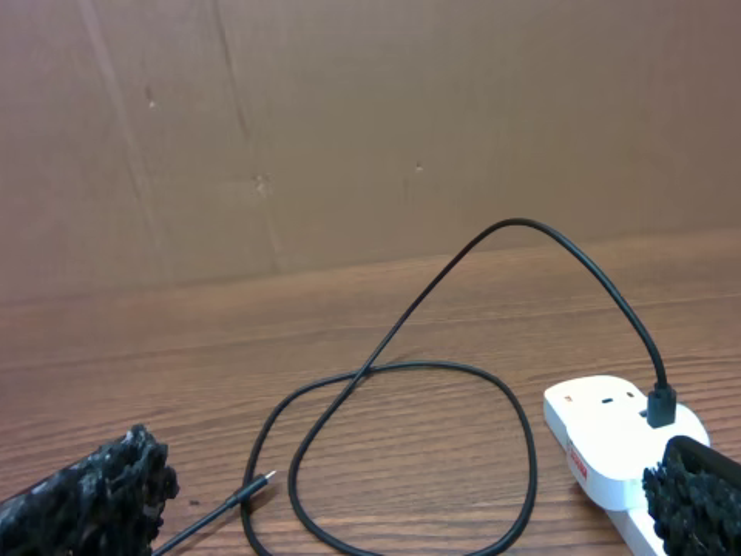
Estimate the distance between the camera and the white adapter.
=> About 25.8 centimetres
Determine the left-right offset of the white adapter from the fingertips.
=> Right: 10.0 centimetres
